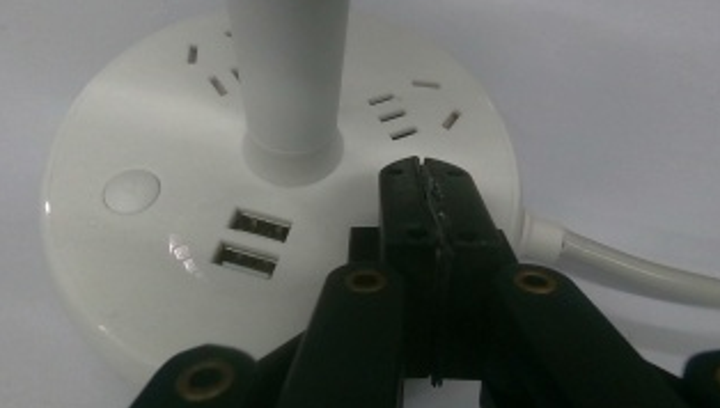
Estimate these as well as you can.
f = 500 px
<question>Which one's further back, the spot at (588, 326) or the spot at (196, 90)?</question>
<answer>The spot at (196, 90)</answer>
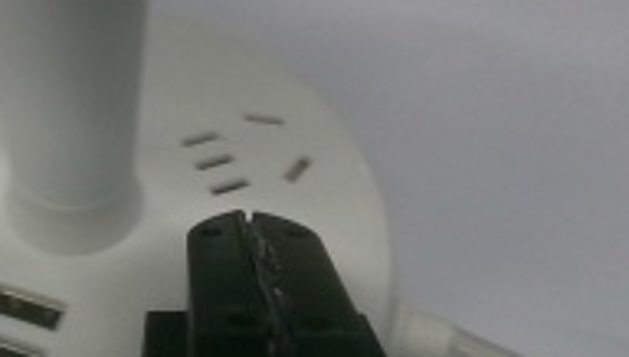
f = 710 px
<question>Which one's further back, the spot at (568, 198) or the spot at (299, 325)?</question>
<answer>The spot at (568, 198)</answer>
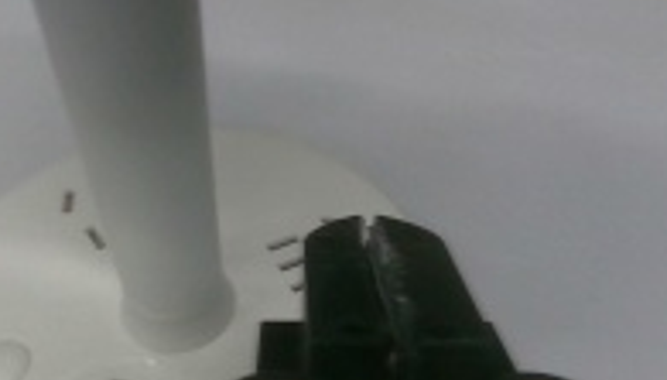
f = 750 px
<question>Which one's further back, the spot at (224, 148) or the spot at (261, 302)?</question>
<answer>The spot at (224, 148)</answer>
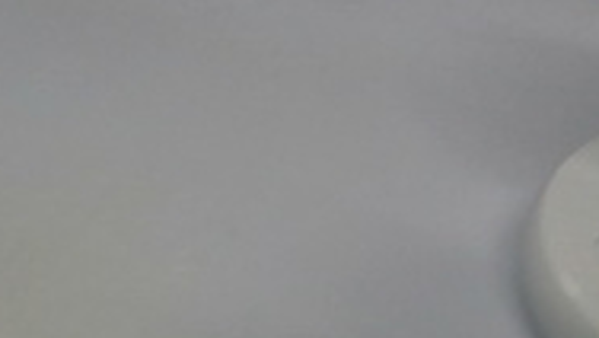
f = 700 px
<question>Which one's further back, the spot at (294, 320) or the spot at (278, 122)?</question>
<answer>The spot at (278, 122)</answer>
